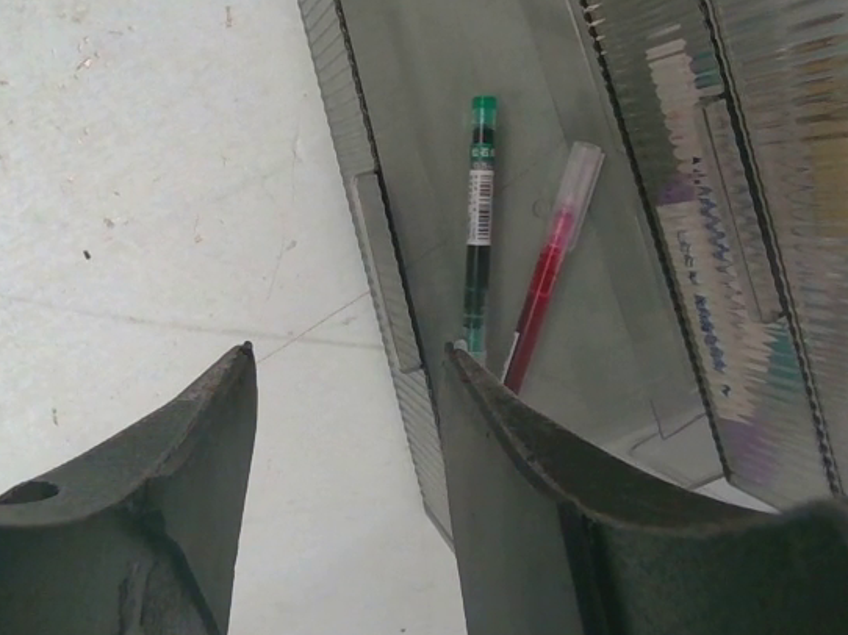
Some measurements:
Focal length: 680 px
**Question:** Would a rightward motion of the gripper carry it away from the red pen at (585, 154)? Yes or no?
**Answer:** No

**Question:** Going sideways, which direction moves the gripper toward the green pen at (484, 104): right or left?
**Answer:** Right

